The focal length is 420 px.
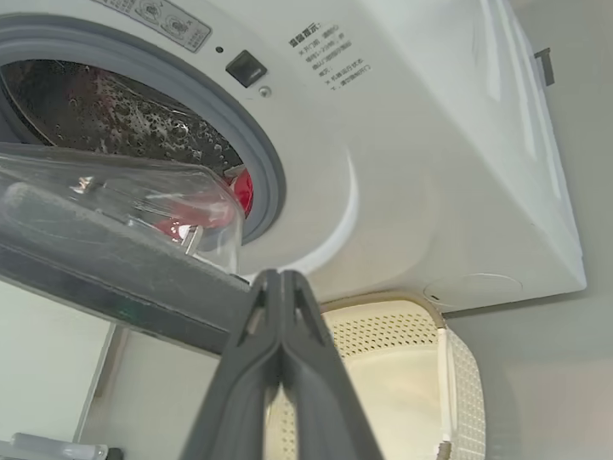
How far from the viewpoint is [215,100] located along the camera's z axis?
317 mm

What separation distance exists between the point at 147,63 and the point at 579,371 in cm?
51.8

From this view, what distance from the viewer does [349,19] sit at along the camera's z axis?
0.834 feet

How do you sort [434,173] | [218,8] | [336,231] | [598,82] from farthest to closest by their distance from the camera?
[598,82] > [336,231] > [434,173] > [218,8]

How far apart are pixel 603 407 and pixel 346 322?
0.29 m

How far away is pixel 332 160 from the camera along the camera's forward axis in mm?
356

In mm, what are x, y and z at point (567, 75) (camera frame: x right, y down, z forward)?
(392, -232, 687)

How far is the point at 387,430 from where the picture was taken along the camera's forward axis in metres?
0.56

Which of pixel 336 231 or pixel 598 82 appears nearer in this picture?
pixel 336 231

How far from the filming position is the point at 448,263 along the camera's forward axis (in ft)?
1.43

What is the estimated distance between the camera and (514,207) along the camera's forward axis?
0.36 metres

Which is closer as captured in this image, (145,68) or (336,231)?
(145,68)

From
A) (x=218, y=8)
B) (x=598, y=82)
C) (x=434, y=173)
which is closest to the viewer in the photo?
(x=218, y=8)

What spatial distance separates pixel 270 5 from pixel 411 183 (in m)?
0.17

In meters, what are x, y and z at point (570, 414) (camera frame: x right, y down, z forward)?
(0.279, 0.196, 0.442)

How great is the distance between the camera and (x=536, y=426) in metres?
0.46

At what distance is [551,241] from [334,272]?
0.709 feet

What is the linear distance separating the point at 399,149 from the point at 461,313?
0.35 m

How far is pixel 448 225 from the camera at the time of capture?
389 millimetres

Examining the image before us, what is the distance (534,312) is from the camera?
0.53m

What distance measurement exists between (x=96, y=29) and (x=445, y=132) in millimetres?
249

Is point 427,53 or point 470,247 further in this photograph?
point 470,247

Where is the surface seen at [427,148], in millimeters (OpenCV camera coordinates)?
(87, -59, 322)
